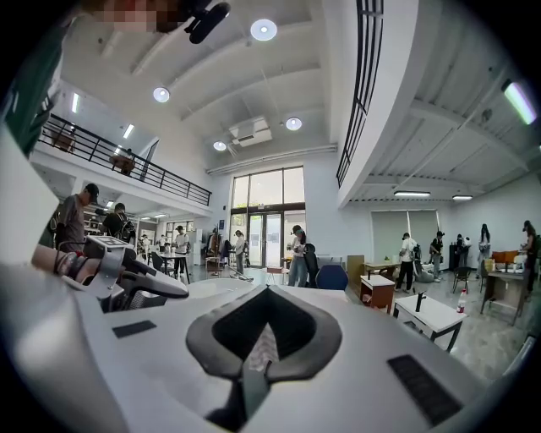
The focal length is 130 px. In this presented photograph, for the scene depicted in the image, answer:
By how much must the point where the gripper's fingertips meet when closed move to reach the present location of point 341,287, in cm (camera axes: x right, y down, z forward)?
(93.7, 83.5, 134.7)

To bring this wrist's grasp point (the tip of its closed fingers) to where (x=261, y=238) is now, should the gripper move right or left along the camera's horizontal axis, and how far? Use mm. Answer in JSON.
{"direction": "left", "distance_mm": 363}

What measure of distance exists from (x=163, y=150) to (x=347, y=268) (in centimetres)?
771.7

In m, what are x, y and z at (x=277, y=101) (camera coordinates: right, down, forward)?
(0.238, -4.052, 3.427)

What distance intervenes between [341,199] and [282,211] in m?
2.220

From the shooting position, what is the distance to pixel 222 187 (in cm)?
576.6

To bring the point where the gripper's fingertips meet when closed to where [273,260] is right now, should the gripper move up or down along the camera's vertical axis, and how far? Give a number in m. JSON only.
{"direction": "down", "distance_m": 1.529}

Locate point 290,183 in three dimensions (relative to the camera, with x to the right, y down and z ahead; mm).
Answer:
(816, -1563, 5147)

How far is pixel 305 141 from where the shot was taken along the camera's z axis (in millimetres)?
4565

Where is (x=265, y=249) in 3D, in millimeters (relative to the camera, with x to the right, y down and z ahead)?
(-195, 1171, 5049)

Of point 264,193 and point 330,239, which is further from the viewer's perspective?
point 264,193

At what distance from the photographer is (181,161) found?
437.6 centimetres

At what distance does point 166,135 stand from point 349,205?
7271 millimetres

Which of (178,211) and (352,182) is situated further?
(178,211)

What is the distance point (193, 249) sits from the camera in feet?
17.163

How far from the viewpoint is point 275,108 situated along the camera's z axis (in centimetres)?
367.9

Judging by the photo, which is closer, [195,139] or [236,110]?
[236,110]

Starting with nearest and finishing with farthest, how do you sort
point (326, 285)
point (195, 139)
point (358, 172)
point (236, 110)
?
point (326, 285) < point (358, 172) < point (236, 110) < point (195, 139)

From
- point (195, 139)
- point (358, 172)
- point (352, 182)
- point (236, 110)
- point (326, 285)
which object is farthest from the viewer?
point (195, 139)

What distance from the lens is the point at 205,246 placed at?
17.079 ft

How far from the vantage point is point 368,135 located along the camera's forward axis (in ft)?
4.287

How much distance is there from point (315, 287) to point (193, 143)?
6.750m

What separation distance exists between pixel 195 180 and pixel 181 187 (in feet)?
2.838

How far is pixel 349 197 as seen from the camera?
9.886 feet

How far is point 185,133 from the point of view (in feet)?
13.872

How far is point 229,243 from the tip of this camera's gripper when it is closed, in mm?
5288

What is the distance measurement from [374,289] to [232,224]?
5.407m
